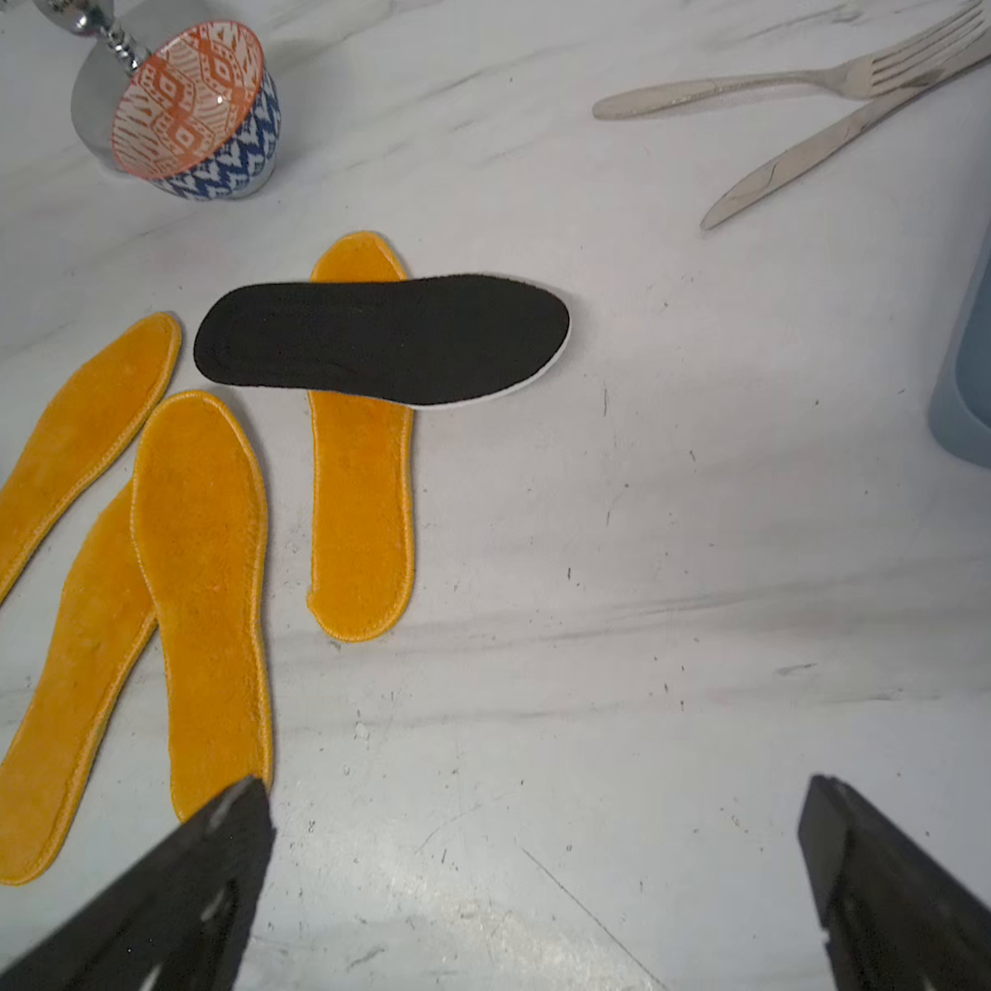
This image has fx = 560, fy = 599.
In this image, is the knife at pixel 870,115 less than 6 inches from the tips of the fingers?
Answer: No.
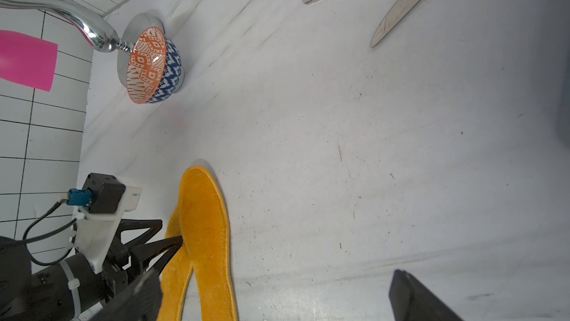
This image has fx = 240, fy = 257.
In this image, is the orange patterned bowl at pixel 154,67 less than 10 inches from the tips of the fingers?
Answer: No.
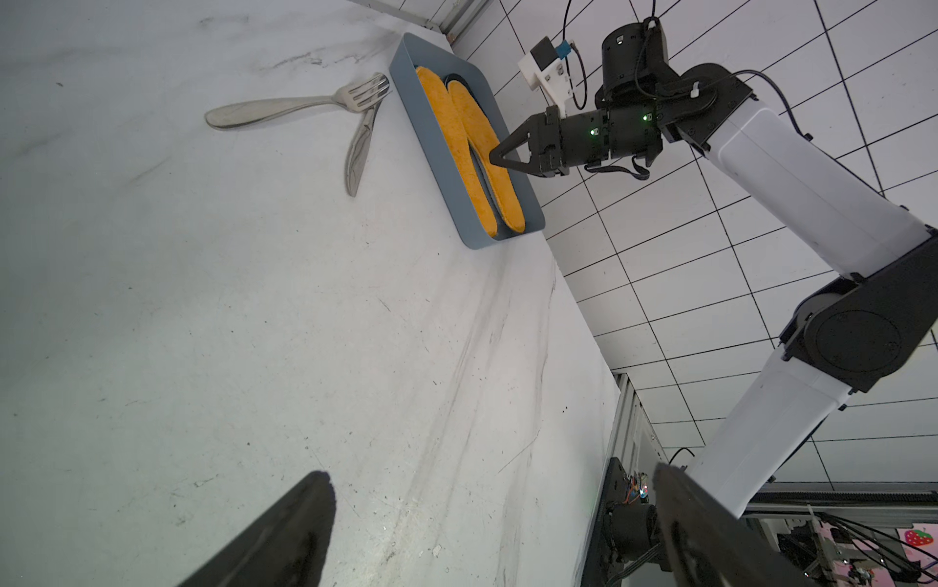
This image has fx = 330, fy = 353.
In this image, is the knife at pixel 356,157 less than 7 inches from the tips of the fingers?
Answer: No.
